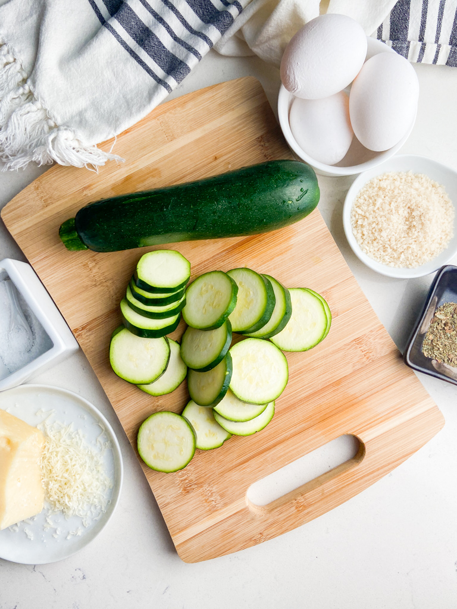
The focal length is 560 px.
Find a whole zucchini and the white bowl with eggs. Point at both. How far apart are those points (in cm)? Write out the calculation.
Whole zucchini: pixel (198, 209), depth: about 35.8 cm
White bowl with eggs: pixel (356, 148), depth: about 38.1 cm
Offset across the image: about 11.5 cm
Depth offset = 38.1 - 35.8 = 2.3 cm
Total distance = sqrt(offset across the image^2 + depth offset^2) = sqrt(11.5^2 + 2.3^2) = 11.7 cm
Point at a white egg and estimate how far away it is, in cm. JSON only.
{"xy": [383, 100], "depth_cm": 33.6}
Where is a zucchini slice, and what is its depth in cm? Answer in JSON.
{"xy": [257, 371], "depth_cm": 37.9}
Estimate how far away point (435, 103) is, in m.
0.413
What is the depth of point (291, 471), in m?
0.411
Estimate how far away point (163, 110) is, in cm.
38.8
